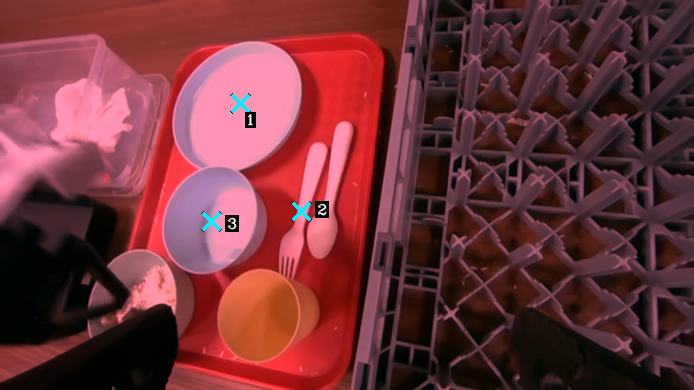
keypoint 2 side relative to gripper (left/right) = Left
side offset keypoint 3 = 0.16 metres to the left
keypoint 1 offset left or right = 0.14 metres to the left
